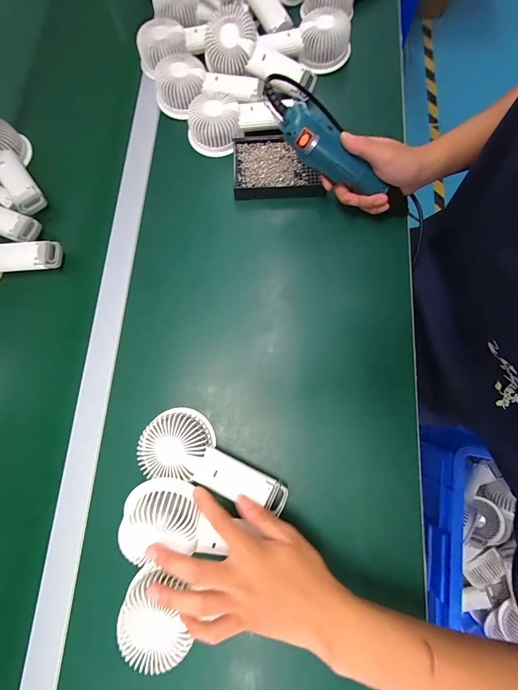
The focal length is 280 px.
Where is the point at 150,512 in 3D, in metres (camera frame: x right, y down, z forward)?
(-0.111, 0.172, 0.288)

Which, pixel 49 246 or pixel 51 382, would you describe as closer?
pixel 49 246

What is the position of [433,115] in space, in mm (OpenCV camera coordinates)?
(812, -1066, 1308)

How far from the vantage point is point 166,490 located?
0.299 meters

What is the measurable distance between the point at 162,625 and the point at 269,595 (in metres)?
0.125

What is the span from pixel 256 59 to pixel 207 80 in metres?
0.080

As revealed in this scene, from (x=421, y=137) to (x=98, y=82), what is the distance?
1367 mm

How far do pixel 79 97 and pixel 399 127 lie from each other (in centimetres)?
98.8

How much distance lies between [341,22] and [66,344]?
878mm

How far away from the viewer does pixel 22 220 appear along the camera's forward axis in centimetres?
40.1

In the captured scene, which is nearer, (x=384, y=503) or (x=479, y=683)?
(x=479, y=683)

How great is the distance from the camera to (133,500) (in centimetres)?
29.9

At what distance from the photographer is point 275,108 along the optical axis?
1.048ft

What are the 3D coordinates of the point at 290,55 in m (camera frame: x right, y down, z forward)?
(0.049, -0.454, 0.440)

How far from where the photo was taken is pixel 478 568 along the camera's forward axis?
553 millimetres

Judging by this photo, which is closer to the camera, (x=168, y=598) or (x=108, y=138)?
(x=168, y=598)

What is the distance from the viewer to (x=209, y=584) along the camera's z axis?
258 mm

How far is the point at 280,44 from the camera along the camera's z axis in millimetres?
442

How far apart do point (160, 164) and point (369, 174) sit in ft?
1.007

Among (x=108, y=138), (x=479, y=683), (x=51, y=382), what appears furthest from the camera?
(x=108, y=138)

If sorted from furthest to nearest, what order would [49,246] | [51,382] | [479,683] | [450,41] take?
[450,41], [51,382], [49,246], [479,683]

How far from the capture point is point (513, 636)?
1.655 ft

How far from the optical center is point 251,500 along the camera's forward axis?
30.3cm
